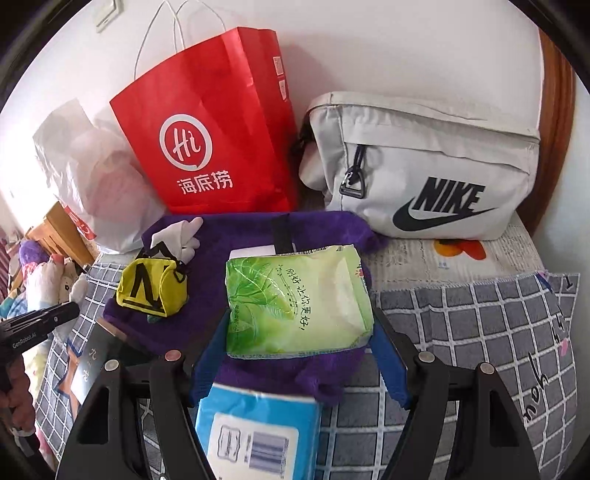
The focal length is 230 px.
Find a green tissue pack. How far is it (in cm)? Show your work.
Position in the image: (304, 304)
Edges: (289, 253), (302, 356)
Size in the image = sqrt((302 - 289)**2 + (356 - 253)**2) = 104 px
True size ~ 5.3 cm
Distance from the camera = focal length * true size / size in the image = 230 * 5.3 / 104 = 11.7 cm
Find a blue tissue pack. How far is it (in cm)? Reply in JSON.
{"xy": [253, 435], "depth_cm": 11.5}
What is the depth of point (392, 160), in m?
0.21
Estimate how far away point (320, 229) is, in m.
0.28
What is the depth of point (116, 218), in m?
0.29
